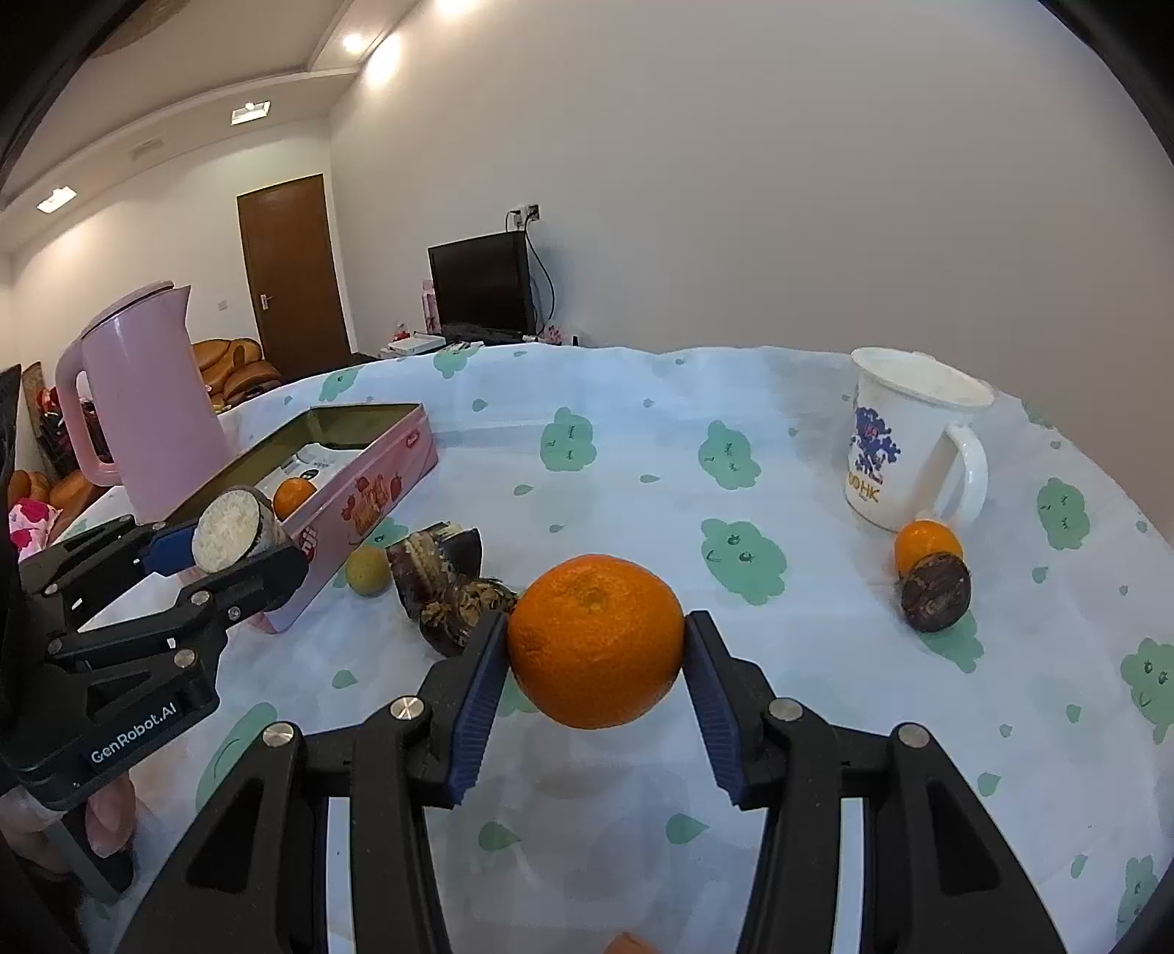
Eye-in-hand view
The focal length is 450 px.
Distance from camera: which is greater, the orange at <596, 630> or the mug? -> The mug.
I'm curious how wide the orange at <596, 630> is. -> Approx. 44 mm.
Checking: how far is the yellowish fruit at <368, 571> from my camera right now? -> Approx. 219 mm.
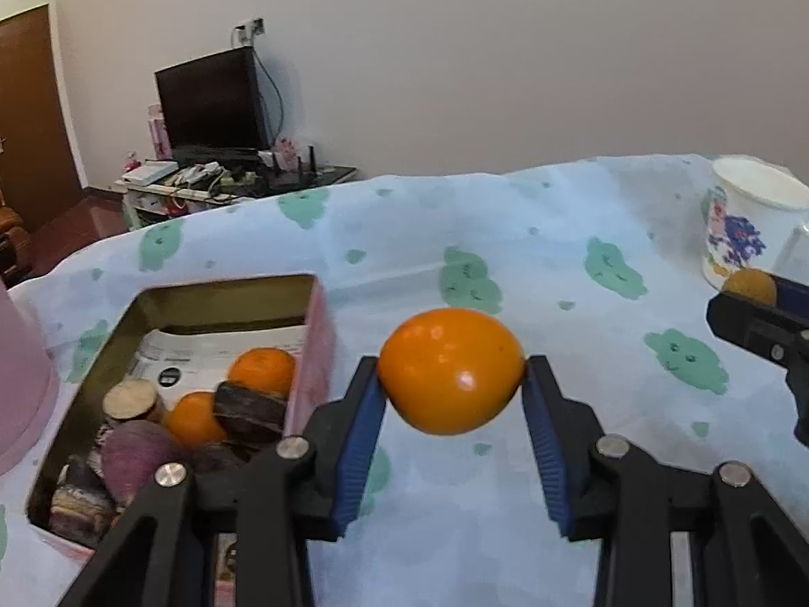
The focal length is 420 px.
Distance from camera: which is greater, the orange fruit at <452, 366> or the mug at <757, 214>? -> The mug.
I'm curious how wide the orange fruit at <452, 366> is. -> Approx. 37 mm.
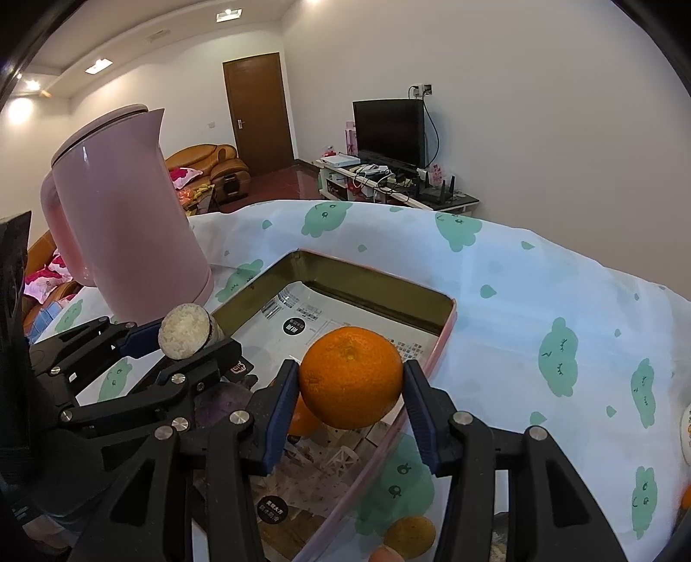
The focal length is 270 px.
I'm curious how wide the larger orange at <351, 371> is. -> Approx. 43 mm.
